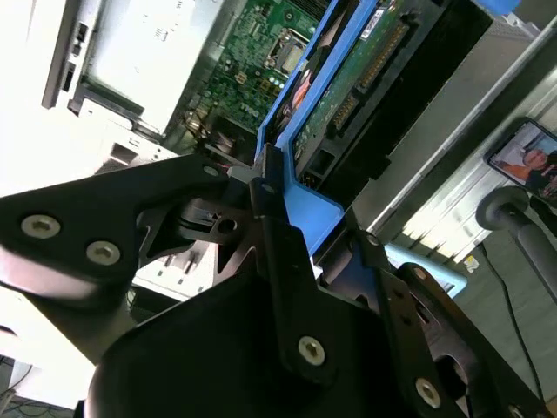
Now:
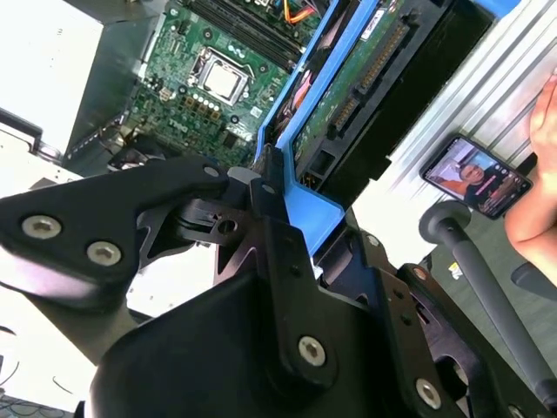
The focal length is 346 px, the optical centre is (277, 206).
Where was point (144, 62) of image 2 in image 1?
[220, 44]
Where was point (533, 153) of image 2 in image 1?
out of view
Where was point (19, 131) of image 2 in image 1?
[124, 108]
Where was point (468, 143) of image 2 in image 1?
[536, 127]
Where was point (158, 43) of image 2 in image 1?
[238, 24]
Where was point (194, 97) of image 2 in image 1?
[270, 80]
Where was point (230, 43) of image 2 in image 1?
[311, 24]
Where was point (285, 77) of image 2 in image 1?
hidden
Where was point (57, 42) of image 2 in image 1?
[175, 15]
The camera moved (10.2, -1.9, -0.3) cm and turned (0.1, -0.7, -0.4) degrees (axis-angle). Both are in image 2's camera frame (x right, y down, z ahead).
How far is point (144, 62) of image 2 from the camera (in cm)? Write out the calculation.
Match in image 1: (220, 44)
Lens distortion: small
Corrected for the turn = (220, 44) rotated by (-0.1, 0.7, 0.4) degrees = (226, 45)
Shift in x = 226 - 144 = 82 px
Pixels from centre = 226 - 277 = -51 px
Depth = (focal length * move right - pixels from centre * move ahead) / shift = (346 * 10.2 - (-51) * (-0.3)) / 82 = (3529.2 - 15.3) / 82 = 3513.9 / 82 = 42.9 cm
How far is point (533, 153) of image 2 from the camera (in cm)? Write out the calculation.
Match in image 1: out of view, so can't triangulate
Depth ≈ 49.3 cm
